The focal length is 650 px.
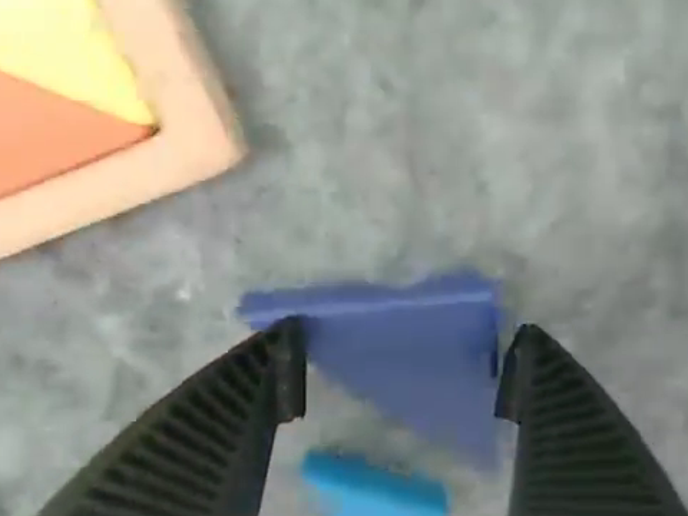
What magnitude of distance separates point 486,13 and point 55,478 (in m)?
0.136

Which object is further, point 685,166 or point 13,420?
point 13,420

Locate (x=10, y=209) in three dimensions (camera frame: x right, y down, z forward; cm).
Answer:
(-5.7, -0.8, 11.1)

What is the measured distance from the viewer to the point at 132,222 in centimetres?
12.0

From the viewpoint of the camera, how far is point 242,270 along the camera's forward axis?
0.408 ft

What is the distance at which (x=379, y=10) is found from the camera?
10.2 cm

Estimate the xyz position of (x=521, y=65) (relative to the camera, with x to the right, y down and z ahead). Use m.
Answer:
(0.029, -0.031, 0.106)

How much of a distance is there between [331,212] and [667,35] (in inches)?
2.44

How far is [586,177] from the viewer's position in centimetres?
11.5

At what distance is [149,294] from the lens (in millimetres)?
127

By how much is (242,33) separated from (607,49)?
59mm

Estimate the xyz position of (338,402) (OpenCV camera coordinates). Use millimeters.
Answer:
(-1, 31, 140)

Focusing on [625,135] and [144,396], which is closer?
[625,135]

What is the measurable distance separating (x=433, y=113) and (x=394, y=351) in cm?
4.7

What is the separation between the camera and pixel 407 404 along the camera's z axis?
138 mm

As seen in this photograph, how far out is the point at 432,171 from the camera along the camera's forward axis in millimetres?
115

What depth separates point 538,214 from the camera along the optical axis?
11.8cm

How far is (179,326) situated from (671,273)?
3.75 inches

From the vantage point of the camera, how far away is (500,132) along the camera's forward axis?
111 millimetres

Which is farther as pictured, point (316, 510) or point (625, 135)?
point (316, 510)

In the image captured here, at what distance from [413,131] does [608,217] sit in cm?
3.9
